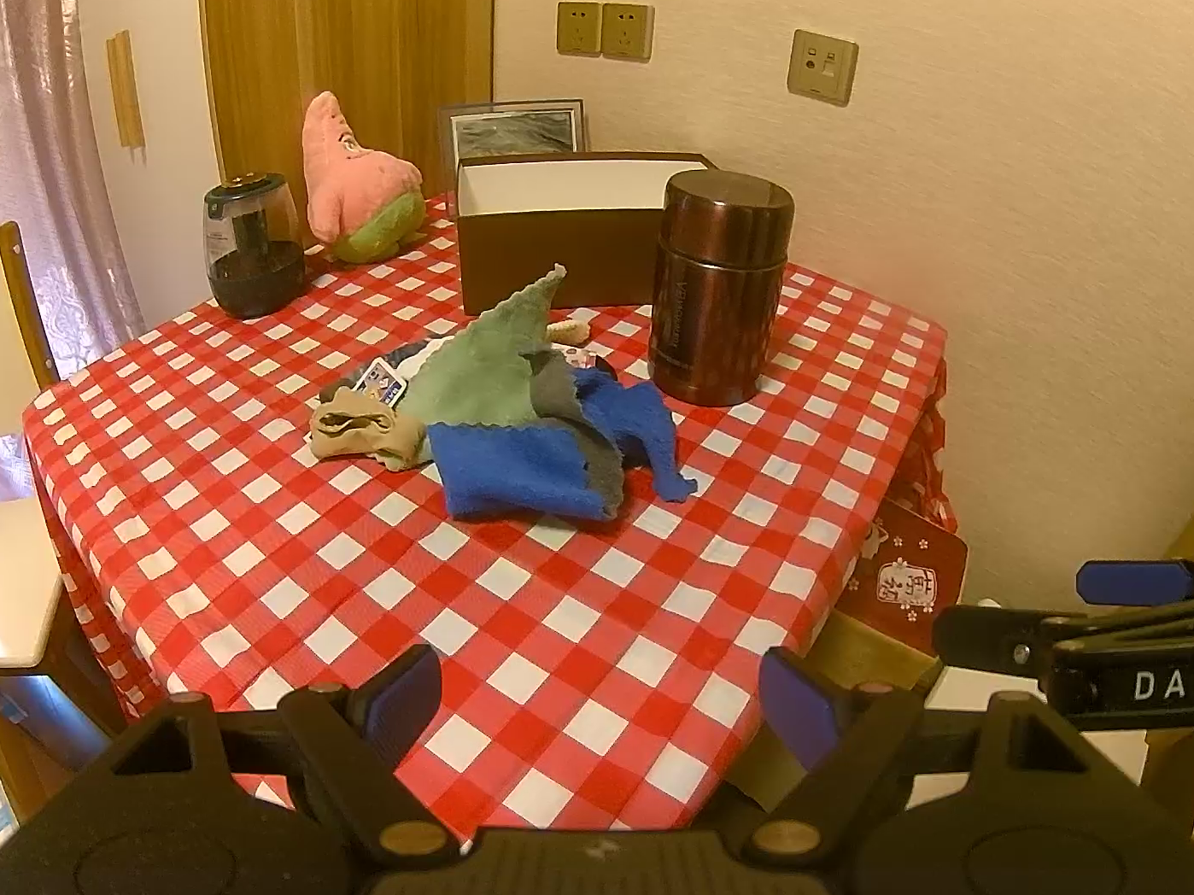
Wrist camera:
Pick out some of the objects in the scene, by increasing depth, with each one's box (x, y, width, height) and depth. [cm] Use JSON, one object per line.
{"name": "blue cloth", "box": [427, 368, 269, 152], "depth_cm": 44.6}
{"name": "brown metal thermos", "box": [649, 169, 145, 237], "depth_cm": 47.3}
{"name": "beige cloth", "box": [310, 387, 115, 84], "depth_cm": 48.1}
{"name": "green cloth", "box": [397, 265, 168, 161], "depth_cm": 51.2}
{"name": "cardboard box", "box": [456, 153, 257, 161], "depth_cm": 61.0}
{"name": "pink plush toy", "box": [302, 91, 122, 172], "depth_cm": 68.5}
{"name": "green cloth", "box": [330, 189, 95, 75], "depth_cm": 72.6}
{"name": "red paper bag", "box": [837, 500, 131, 154], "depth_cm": 79.6}
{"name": "picture frame", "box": [439, 98, 149, 92], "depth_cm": 84.0}

